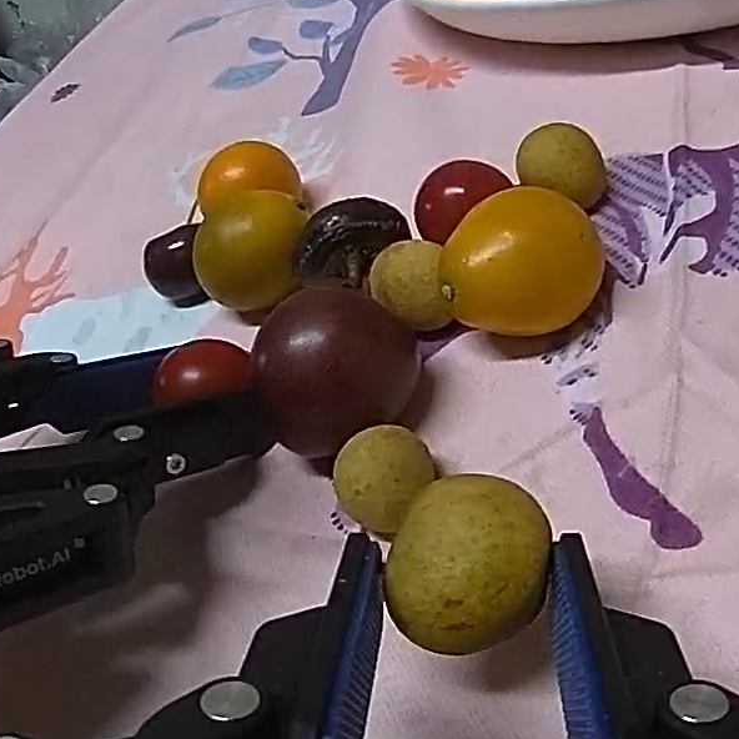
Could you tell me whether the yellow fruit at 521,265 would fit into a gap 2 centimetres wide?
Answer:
no
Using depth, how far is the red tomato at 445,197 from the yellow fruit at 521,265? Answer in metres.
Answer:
0.043
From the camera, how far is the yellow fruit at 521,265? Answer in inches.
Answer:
7.0
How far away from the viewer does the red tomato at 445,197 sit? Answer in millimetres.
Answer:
208
